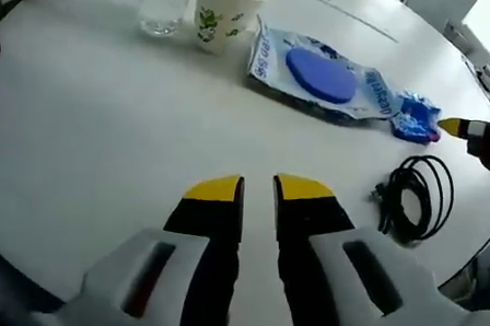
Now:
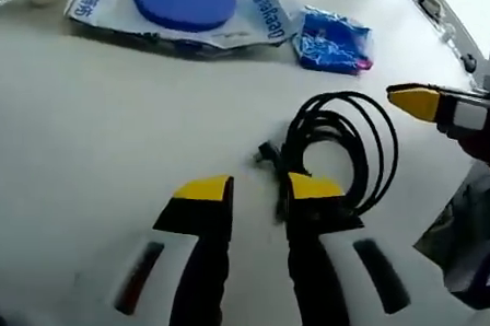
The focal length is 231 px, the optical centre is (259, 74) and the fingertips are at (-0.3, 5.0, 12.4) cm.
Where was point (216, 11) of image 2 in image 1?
[347, 88]
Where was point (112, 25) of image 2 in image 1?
[281, 88]
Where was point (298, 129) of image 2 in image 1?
[393, 182]
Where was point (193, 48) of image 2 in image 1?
[337, 116]
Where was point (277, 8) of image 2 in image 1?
[385, 90]
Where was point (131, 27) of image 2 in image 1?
[296, 93]
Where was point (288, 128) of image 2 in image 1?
[389, 180]
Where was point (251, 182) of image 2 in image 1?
[365, 211]
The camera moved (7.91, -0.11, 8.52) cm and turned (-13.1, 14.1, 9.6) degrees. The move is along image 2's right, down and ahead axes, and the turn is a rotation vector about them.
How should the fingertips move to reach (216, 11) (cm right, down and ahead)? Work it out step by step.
Match in image 1: (347, 88)
Lens distortion: too large to triangulate
Depth ≈ 21.4 cm
Right of the camera ≈ -4.2 cm
Down from the camera ≈ -6.1 cm
From the fingertips = (right, down, depth) - fingertips = (-4.2, -6.1, 21.4) - (-0.3, 5.0, 12.4) = (-3.9, -11.1, 9.0) cm
Between the fingers? no
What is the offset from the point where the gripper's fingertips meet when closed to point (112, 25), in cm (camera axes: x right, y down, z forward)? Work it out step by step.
Match in image 1: (281, 88)
Lens distortion: too large to triangulate
Depth ≈ 15.7 cm
Right of the camera ≈ -12.0 cm
Down from the camera ≈ -4.0 cm
From the fingertips = (right, down, depth) - fingertips = (-12.0, -4.0, 15.7) - (-0.3, 5.0, 12.4) = (-11.7, -9.0, 3.3) cm
Between the fingers? no
